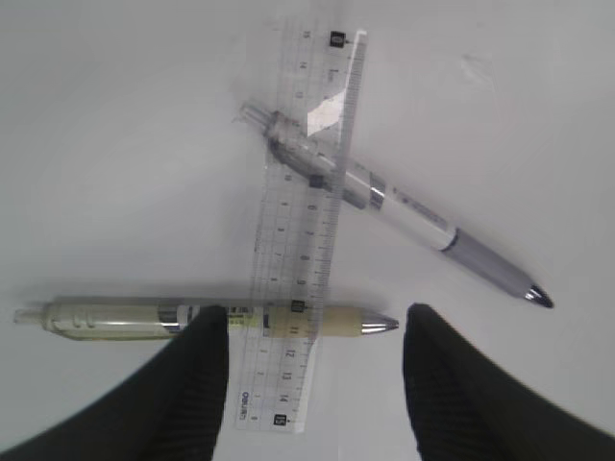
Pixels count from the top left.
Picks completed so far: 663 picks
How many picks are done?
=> 663 picks have been completed so far.
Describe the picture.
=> A see-through ruler lies across two pens on a pale surface, with dark gripper fingers at the bottom edge.
Give me the direct distance from the cream pen at pixel column 116, row 315 to the grey-grip pen at pixel column 413, row 216. Roughly is fine.
=> 12cm
Need depth of the spot at column 471, row 290 from the camera. Roughly is fine.
=> 20cm
What's the camera depth reading for the grey-grip pen at pixel column 413, row 216? Roughly is fine.
=> 18cm
Figure out whether the spot at column 158, row 407 or the cream pen at pixel column 116, row 315 is nearer the camera.
=> The spot at column 158, row 407
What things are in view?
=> There are two pens, a clear ruler and the dark tips of a gripper.
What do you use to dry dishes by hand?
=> A tea towel
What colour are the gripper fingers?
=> Black
